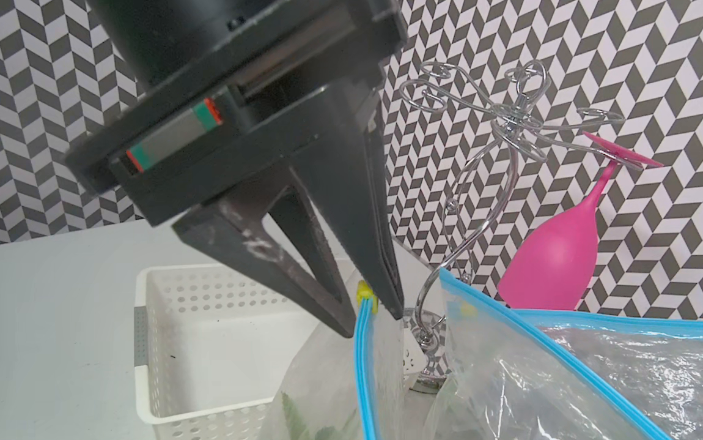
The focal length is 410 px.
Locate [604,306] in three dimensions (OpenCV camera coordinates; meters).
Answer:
(0.354, 0.116, 0.571)

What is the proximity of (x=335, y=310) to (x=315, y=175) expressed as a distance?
54 millimetres

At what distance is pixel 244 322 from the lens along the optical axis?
0.548 meters

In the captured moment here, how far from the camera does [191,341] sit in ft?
1.635

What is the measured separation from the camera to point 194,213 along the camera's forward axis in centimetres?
12.7

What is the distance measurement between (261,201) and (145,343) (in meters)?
0.326

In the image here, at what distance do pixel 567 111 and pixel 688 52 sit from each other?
0.131 metres

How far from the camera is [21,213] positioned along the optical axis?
2.039ft

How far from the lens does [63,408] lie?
39.7 centimetres

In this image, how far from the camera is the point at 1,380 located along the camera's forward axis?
1.337 feet

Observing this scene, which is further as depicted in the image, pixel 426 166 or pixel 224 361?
pixel 426 166

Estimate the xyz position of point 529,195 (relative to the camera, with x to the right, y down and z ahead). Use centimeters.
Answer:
(26.9, -3.0, 64.0)

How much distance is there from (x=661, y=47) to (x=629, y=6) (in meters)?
0.059

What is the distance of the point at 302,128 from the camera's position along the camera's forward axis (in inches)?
4.29

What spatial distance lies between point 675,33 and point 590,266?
0.276 m

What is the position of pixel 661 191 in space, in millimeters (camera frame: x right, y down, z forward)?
(376, -29, 516)

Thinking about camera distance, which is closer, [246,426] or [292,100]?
[292,100]

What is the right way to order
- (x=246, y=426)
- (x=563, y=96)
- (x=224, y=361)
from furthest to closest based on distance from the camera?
(x=563, y=96), (x=224, y=361), (x=246, y=426)

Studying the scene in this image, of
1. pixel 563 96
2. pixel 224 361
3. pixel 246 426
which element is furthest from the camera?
pixel 563 96

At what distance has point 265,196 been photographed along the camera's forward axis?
0.140 meters

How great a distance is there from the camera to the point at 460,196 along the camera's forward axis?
725 millimetres

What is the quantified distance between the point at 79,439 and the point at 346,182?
42.3 centimetres

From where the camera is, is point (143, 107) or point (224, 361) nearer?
point (143, 107)
